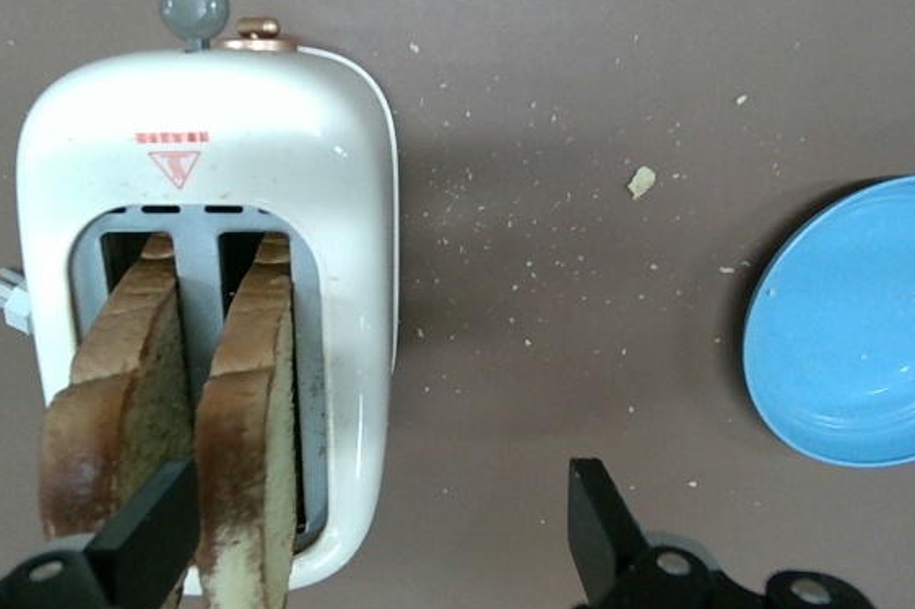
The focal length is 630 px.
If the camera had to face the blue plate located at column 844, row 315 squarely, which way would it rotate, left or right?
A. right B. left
A.
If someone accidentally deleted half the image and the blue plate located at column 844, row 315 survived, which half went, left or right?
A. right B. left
B.
